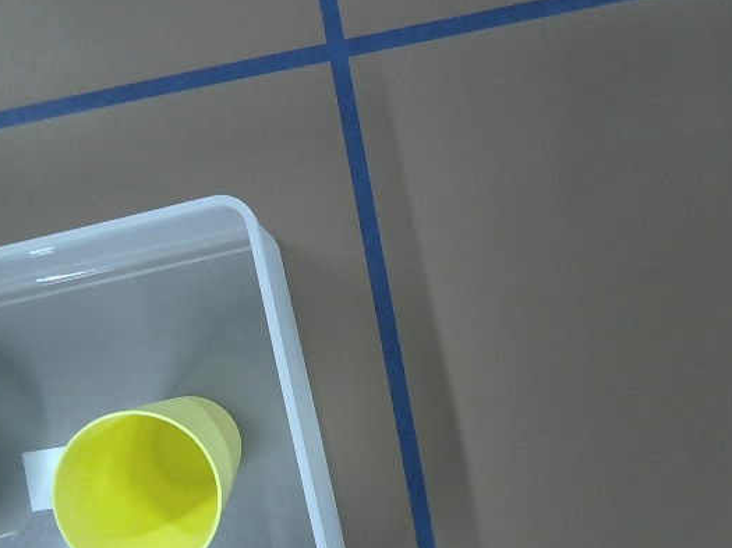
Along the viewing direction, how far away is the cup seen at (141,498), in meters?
about 0.326 meters
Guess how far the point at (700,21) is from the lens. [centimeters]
about 35.6 centimeters
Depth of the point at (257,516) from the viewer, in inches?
about 14.3 inches
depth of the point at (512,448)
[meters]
about 0.360 meters
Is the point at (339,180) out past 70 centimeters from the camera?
no
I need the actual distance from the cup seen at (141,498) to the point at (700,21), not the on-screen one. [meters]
about 0.388 meters
